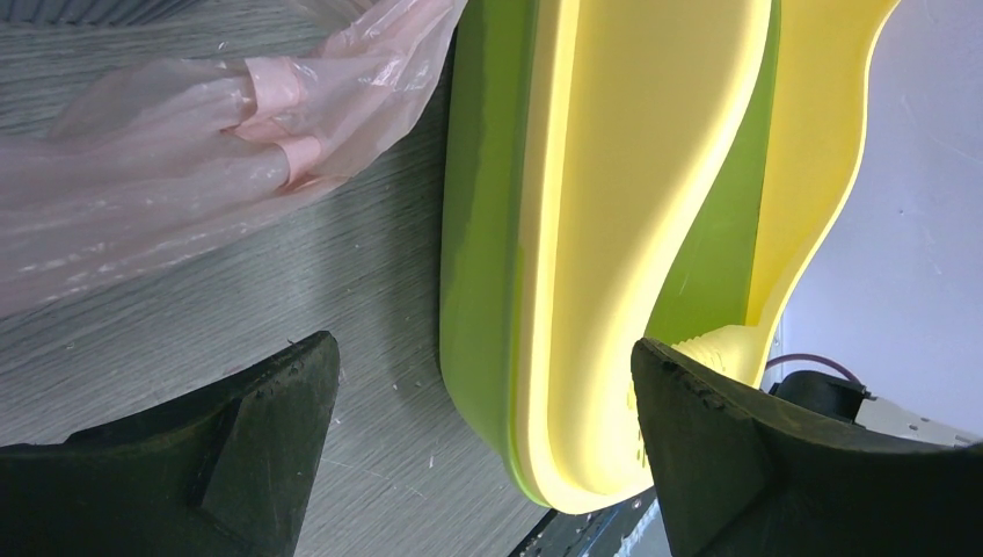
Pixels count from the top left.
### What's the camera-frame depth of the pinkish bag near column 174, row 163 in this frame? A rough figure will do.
6 centimetres

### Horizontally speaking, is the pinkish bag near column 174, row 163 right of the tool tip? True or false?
false

